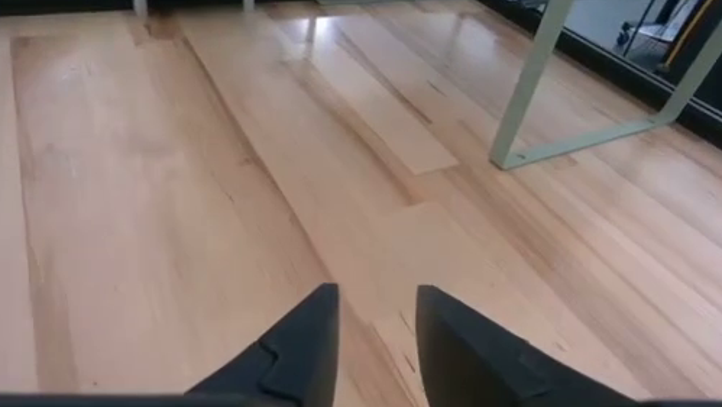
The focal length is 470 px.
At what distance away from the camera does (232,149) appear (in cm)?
31.6

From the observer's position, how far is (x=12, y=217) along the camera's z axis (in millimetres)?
242

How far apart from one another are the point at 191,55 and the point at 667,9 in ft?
11.996

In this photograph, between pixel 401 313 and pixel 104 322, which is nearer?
pixel 104 322

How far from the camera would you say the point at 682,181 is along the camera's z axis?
0.378 meters

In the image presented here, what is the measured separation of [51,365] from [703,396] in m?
0.303

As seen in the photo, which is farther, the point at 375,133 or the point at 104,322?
the point at 375,133

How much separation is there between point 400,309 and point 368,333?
0.93 inches

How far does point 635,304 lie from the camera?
270mm

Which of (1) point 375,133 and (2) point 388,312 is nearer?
(2) point 388,312

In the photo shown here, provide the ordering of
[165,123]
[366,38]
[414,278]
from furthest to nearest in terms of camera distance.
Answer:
[366,38] > [165,123] > [414,278]

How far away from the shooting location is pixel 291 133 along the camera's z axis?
34.0 centimetres

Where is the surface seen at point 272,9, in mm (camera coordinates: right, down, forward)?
(-95, -208, 507)

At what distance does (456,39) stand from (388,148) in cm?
23.8

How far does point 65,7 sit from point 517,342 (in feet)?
1.644

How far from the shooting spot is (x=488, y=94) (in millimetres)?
436

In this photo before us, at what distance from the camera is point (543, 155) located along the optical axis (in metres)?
0.370

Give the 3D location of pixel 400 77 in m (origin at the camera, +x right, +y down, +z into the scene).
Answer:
(0.035, -0.114, 0.433)

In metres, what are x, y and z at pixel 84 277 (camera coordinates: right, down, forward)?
(-0.136, 0.036, 0.222)

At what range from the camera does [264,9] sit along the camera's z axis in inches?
19.82

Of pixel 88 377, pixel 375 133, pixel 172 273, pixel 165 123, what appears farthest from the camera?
pixel 375 133

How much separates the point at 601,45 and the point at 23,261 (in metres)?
0.550

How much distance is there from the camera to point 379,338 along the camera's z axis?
8.85 inches
